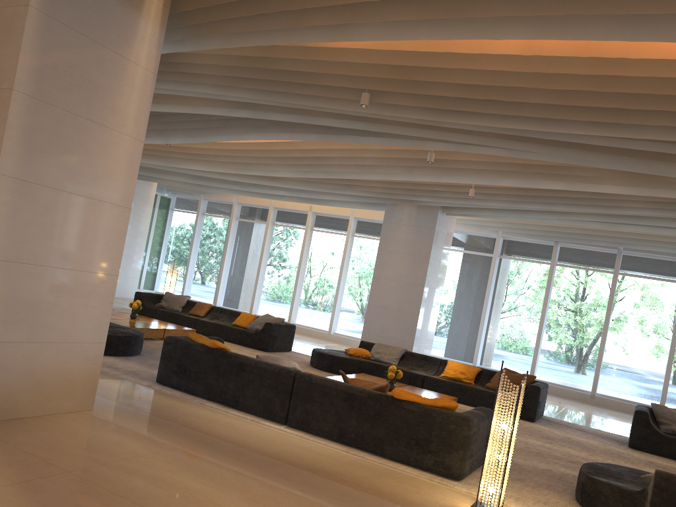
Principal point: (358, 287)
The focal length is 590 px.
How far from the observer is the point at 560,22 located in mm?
4080

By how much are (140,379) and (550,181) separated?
6.20 m

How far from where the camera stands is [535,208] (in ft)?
33.9

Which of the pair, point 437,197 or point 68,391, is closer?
point 68,391

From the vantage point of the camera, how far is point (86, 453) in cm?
425

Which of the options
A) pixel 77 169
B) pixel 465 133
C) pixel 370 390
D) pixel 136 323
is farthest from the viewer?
pixel 136 323

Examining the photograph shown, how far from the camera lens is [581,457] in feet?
23.7

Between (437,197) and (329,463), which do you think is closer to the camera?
(329,463)

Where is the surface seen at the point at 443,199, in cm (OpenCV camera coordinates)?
(164, -169, 1129)

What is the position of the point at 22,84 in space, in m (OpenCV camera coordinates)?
(-2.47, -1.50, 4.32)

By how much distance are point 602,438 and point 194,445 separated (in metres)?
6.47

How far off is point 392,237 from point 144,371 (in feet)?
22.5

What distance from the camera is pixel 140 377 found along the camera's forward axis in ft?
23.0

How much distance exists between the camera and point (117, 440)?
4.65m

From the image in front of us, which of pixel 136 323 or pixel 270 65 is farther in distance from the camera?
pixel 136 323

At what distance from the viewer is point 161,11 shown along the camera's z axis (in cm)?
530

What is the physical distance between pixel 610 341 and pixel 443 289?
4.13 m

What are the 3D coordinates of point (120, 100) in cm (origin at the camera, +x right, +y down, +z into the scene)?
(-206, -162, 508)

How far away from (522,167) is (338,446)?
5061 mm

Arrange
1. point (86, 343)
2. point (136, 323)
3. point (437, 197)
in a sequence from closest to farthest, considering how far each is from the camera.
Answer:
1. point (86, 343)
2. point (136, 323)
3. point (437, 197)

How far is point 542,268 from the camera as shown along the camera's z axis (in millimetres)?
14030

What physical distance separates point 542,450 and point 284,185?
27.5ft

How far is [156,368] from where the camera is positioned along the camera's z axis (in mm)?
7724
